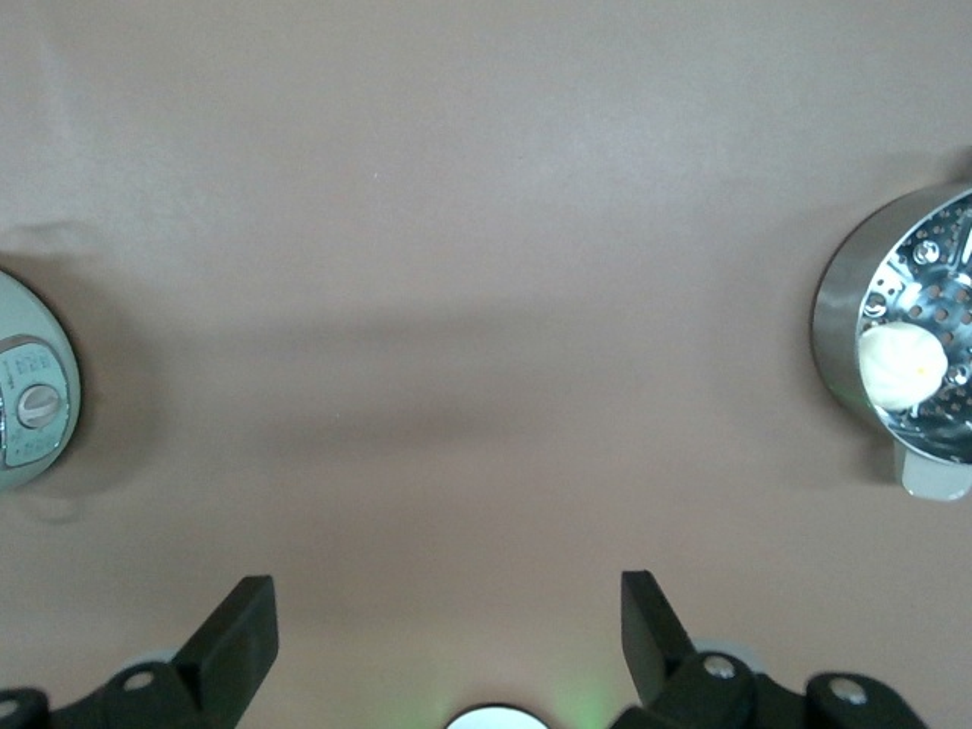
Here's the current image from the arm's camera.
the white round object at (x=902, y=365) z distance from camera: 50.5 centimetres
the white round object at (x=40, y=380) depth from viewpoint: 53.1 centimetres
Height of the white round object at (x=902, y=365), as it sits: 4.9 centimetres
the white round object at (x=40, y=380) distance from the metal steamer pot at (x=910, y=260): 80.2 centimetres
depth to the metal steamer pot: 53.2 centimetres
